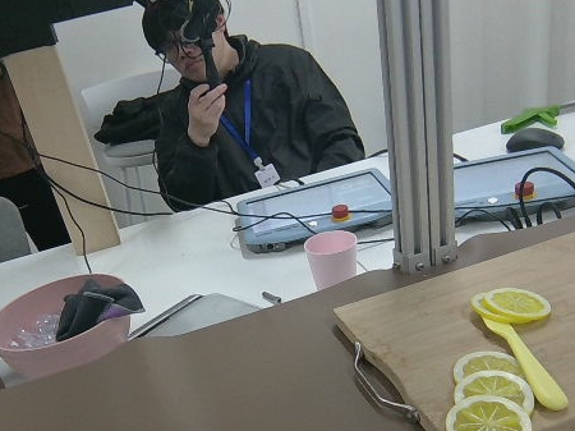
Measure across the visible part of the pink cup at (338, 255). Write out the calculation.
Actual size: about 6.6 cm
Edges: (310, 264), (355, 251)
Apparent size = sqrt((355 - 310)^2 + (264 - 251)^2) = 47 px
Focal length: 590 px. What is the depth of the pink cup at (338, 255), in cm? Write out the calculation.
Depth = focal length * actual size / apparent size = 590 * 6.6 / 47 = 82.9 cm
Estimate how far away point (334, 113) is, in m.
1.613
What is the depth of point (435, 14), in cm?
55.7
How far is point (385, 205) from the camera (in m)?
1.060
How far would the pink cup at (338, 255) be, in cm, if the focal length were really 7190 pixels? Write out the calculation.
Depth = focal length * actual size / apparent size = 7190 * 6.6 / 47 = 1009.7 cm
